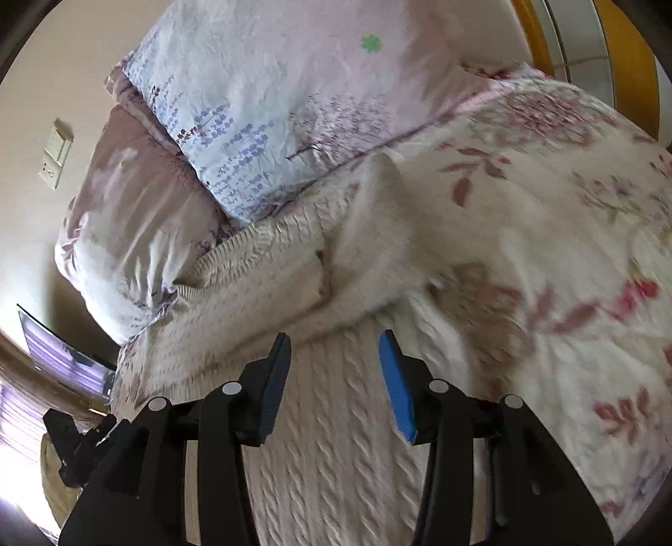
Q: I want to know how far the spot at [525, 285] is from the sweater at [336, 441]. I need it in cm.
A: 15.1 cm
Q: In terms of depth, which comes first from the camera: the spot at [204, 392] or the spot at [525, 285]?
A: the spot at [525, 285]
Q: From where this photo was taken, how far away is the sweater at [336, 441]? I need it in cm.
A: 13.5 cm
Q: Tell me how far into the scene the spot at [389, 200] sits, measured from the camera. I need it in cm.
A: 18.7 cm
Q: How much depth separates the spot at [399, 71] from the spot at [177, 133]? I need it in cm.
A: 6.1 cm
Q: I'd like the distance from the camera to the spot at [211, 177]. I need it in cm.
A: 32.0 cm
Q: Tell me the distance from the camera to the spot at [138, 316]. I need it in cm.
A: 42.2 cm
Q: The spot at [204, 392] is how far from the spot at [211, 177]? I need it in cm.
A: 28.2 cm
